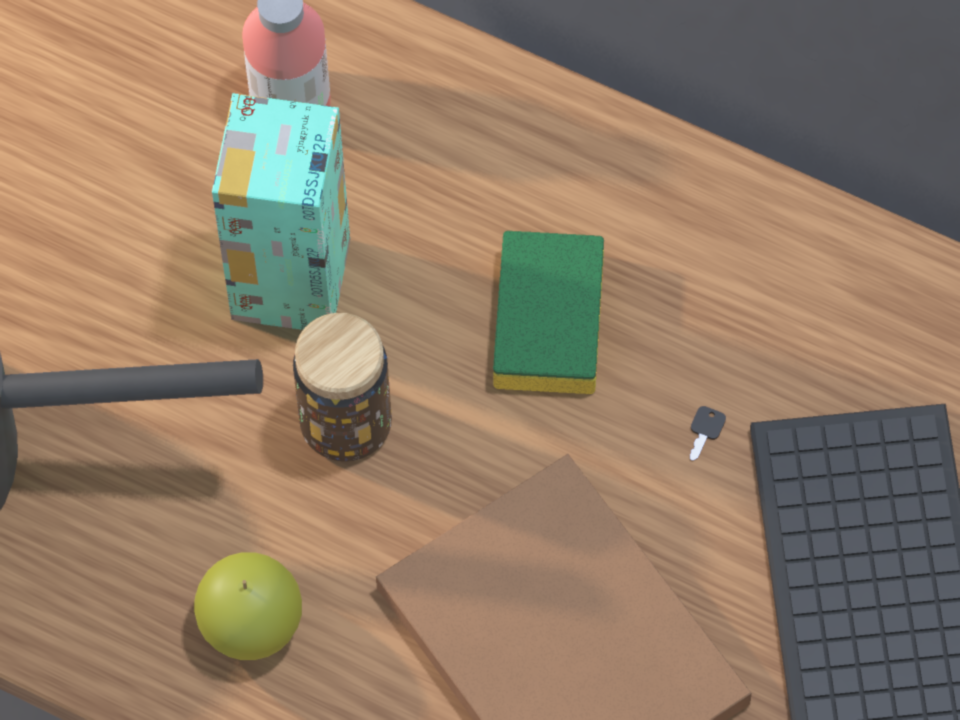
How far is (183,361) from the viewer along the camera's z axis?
2.81m

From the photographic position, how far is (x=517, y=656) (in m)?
2.70

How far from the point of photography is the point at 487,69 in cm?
290.3

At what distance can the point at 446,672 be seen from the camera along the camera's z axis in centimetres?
269.2

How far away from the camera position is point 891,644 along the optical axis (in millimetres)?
2702

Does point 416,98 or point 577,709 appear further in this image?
point 416,98

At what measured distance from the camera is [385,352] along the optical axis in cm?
271.0

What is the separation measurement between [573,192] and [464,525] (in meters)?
0.27

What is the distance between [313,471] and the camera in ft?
9.11

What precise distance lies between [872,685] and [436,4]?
0.93 metres

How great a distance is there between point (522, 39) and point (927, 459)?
2.518 ft

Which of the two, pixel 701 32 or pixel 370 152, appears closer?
pixel 370 152

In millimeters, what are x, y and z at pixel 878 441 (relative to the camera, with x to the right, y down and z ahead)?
(262, 54, 2762)

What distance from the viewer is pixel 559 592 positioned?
2714 millimetres

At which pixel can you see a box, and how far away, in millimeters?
(281, 211), 2663 millimeters

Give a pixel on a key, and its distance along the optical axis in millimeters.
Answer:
(706, 428), 2783 millimeters

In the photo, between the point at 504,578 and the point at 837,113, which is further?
the point at 837,113

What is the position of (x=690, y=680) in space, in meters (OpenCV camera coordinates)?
(0.134, 0.205, 2.687)

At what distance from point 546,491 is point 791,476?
16.1 cm
